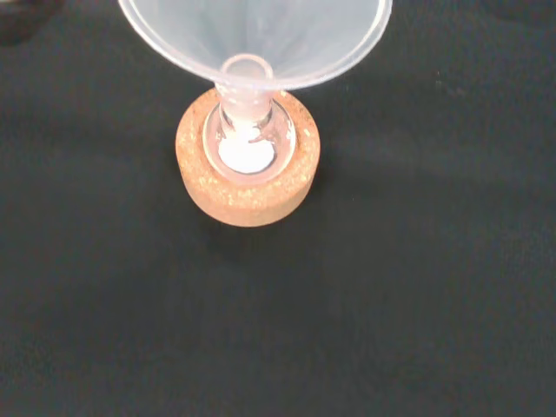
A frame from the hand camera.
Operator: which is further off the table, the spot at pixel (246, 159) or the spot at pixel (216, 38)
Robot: spot at pixel (216, 38)
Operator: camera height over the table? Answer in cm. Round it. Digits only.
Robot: 29
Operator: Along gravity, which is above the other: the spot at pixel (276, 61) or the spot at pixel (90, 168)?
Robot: spot at pixel (276, 61)
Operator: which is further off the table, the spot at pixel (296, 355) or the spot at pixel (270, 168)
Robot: spot at pixel (270, 168)
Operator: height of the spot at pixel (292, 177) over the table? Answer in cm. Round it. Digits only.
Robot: 3
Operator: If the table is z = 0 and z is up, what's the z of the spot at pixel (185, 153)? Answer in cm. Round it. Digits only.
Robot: 3
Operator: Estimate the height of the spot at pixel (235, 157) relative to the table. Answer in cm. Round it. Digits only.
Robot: 3
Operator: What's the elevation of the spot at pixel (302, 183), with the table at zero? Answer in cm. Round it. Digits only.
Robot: 3
